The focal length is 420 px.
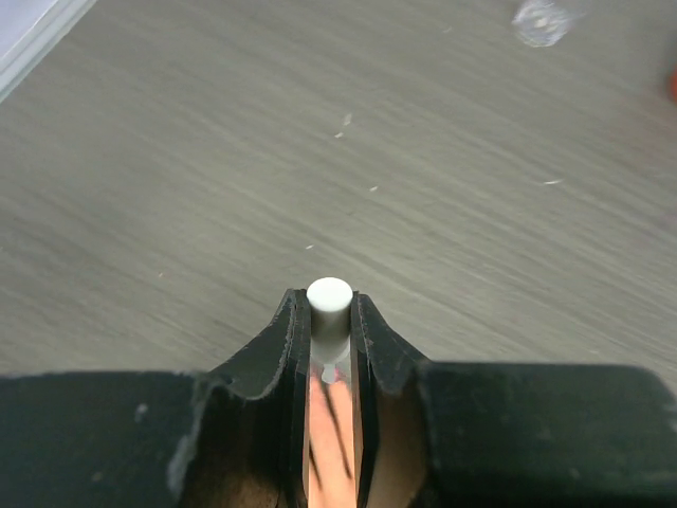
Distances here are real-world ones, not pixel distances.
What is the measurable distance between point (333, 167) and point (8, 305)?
254mm

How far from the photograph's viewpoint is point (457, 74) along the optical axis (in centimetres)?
38.5

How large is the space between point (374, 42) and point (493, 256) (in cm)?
22.4

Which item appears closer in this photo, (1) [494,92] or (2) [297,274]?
(2) [297,274]

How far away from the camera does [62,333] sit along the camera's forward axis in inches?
11.10

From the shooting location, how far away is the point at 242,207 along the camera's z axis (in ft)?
1.060

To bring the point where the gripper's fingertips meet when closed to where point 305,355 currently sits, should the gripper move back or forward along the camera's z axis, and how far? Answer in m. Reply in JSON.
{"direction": "back", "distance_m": 0.050}

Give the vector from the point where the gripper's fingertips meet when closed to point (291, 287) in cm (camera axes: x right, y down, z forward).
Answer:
(-3.3, 0.5, 16.1)

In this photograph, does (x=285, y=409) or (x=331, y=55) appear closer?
(x=285, y=409)

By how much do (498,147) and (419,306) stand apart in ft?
0.538

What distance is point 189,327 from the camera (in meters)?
0.294

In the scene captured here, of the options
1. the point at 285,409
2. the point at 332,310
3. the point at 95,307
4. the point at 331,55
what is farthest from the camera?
the point at 331,55

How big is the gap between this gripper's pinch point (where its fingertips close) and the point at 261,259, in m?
0.174

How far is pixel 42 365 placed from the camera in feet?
0.902

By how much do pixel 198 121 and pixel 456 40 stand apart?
10.00 inches

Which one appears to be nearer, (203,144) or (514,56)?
(203,144)

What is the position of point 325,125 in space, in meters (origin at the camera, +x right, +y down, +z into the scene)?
(-0.012, -0.111, 0.352)

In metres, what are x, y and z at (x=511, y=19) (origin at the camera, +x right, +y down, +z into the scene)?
(0.172, -0.237, 0.412)

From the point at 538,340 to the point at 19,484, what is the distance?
346mm

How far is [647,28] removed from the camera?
43.2 centimetres

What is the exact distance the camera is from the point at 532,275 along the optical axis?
33.6 centimetres

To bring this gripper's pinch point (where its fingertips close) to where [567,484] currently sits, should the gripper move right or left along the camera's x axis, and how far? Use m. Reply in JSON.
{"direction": "right", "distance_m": 0.020}

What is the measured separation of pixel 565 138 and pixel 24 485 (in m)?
0.437

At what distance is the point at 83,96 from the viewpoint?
1.091 feet

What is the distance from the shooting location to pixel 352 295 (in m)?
0.140

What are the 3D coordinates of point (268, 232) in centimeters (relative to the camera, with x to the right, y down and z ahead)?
(-5.5, -1.8, 32.0)

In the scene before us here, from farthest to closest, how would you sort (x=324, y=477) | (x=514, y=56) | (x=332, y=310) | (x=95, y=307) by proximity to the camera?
(x=514, y=56) > (x=95, y=307) > (x=324, y=477) > (x=332, y=310)
